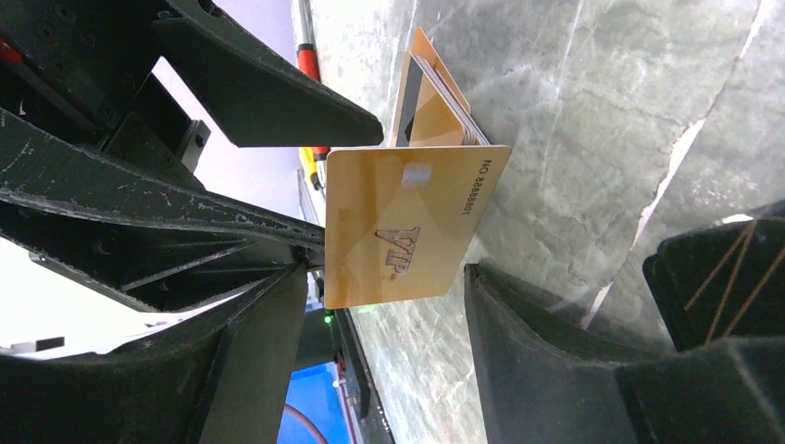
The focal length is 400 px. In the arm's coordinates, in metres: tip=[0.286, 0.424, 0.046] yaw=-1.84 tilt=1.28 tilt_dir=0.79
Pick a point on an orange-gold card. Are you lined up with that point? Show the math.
Orange-gold card: pixel (407, 193)
Spot straight below the gripper: (384, 270)
Gap right in the image ≈ 0.018 m
Gap up in the image ≈ 0.035 m
Image right, in the arm's axes = (cos(yaw), sin(yaw)) = (cos(-1.84), sin(-1.84)) = (-0.266, -0.964)
Image up, in the arm's axes = (-sin(yaw), cos(yaw)) = (0.964, -0.266)
Move = gap right × image right + gap up × image up = 0.018 × (-0.266, -0.964) + 0.035 × (0.964, -0.266) = (0.029, -0.027) m
New position = tip + move = (0.286, 0.424) + (0.029, -0.027) = (0.315, 0.397) m
Length of the move = √(0.029² + (-0.027)²) = 0.040 m
Lined up (within 0.02 m)? 0.040 ≥ 0.02, so no
